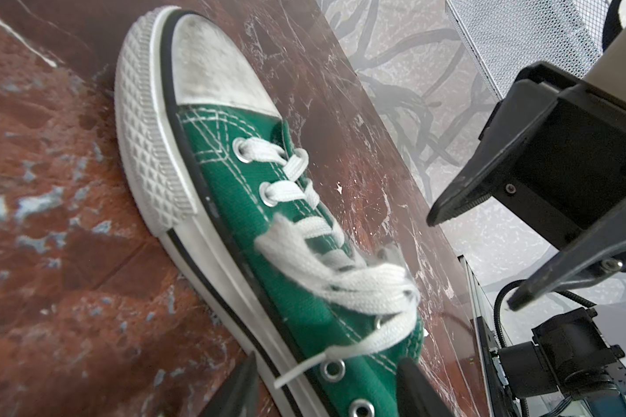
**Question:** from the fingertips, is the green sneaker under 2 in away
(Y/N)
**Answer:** Y

